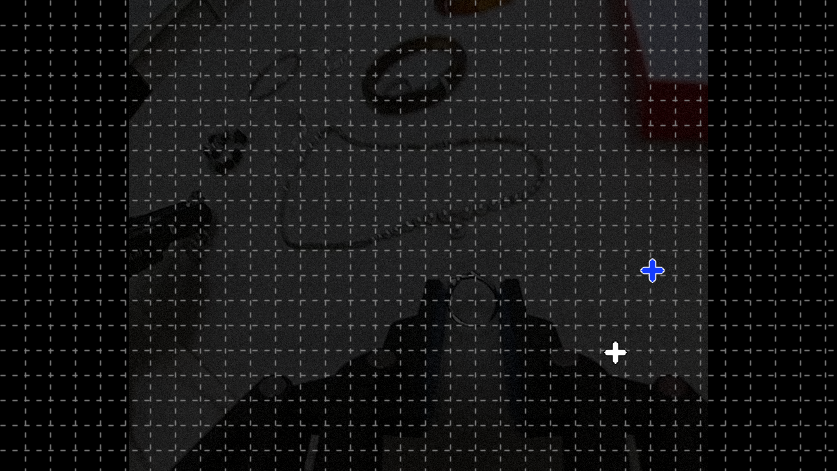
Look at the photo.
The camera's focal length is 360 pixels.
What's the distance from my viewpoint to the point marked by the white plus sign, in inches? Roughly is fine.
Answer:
4
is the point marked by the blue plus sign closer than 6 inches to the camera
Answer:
yes
